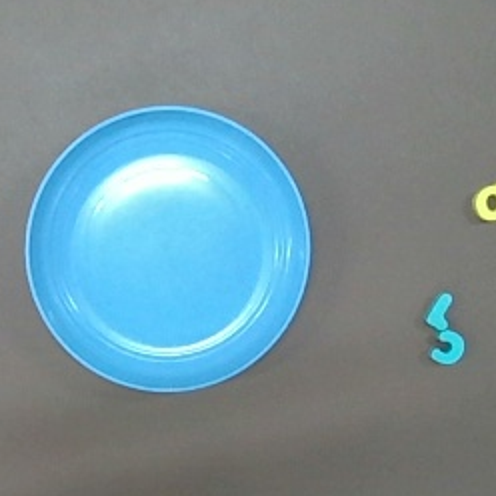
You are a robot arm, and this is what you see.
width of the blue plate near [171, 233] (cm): 19.5
